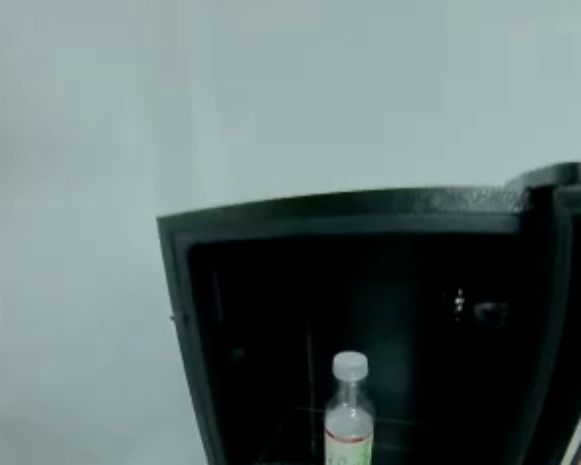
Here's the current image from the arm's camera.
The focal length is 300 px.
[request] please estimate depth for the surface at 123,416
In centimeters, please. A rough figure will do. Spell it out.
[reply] Fifty-two centimetres.
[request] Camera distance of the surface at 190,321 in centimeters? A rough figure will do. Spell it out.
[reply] Thirty centimetres.
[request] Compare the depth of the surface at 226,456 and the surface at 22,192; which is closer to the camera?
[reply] The surface at 226,456.
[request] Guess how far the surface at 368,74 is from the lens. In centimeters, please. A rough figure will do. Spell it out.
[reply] Fifty-six centimetres.
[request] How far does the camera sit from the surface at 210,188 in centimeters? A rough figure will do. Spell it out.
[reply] Seventy-two centimetres.
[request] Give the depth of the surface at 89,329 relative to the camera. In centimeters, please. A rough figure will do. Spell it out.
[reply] Fifty centimetres.
